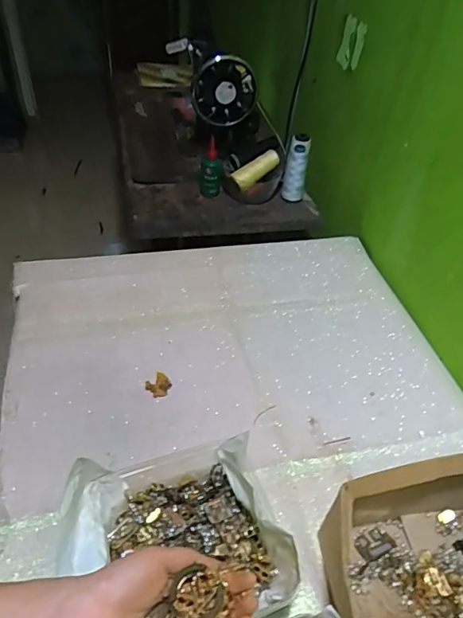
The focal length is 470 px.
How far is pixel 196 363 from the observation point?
2.138ft

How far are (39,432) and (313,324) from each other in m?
0.407

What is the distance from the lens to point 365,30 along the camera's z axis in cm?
79.0

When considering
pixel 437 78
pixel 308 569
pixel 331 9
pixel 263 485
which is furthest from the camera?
pixel 331 9

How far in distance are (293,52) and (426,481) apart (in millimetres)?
1079

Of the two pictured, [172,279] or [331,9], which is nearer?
[172,279]

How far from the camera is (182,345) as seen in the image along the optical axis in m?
0.674

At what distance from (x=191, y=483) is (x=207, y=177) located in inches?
24.08

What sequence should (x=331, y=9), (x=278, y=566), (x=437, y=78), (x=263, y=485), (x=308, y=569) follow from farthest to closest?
1. (x=331, y=9)
2. (x=437, y=78)
3. (x=263, y=485)
4. (x=308, y=569)
5. (x=278, y=566)

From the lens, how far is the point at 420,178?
70.2cm

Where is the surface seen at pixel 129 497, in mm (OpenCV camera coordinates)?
(-103, 189, 474)

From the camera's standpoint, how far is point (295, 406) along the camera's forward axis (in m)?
0.617

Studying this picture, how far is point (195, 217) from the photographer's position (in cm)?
90.9

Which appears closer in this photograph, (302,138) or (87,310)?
(87,310)

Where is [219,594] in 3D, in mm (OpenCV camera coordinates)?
(-8, 201, 332)

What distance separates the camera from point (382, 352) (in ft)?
2.261

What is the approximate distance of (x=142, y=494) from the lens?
0.477 m

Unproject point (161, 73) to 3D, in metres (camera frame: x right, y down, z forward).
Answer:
(-0.192, -0.642, 1.286)

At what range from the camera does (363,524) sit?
1.648 ft

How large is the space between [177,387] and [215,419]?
7.4cm

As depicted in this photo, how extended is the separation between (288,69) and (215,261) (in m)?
0.686

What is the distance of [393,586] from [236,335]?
0.366 meters

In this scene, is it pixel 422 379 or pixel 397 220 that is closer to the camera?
pixel 422 379
